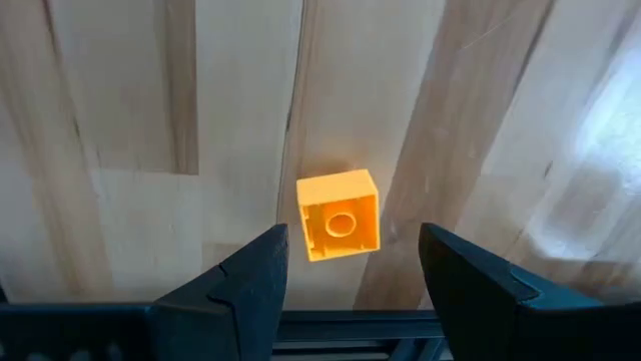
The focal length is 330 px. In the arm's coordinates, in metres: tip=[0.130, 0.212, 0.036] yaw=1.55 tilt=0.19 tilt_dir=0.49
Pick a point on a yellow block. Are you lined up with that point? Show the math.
Yellow block: at (339, 216)
Spot straight below the gripper: (345, 192)
Offset right in the picture ≈ -0.003 m
Offset up in the picture ≈ -0.012 m
Picture right, in the arm's axes = (cos(yaw), sin(yaw)) = (cos(1.55), sin(1.55)) = (0.021, 1.000)
Picture up, in the arm's axes = (-sin(yaw), cos(yaw)) = (-1.000, 0.021)
Move = offset right * picture right + offset up * picture up = -0.003 * (0.021, 1.000) + (-0.012) * (-1.000, 0.021) = (0.012, -0.003) m
New position = tip + move = (0.130, 0.212) + (0.012, -0.003) = (0.142, 0.209) m
Distance to move = sqrt(0.012^2 + (-0.003)^2) = 0.012 m
Lined up (within 0.02 m)? 0.012 < 0.02, so yes
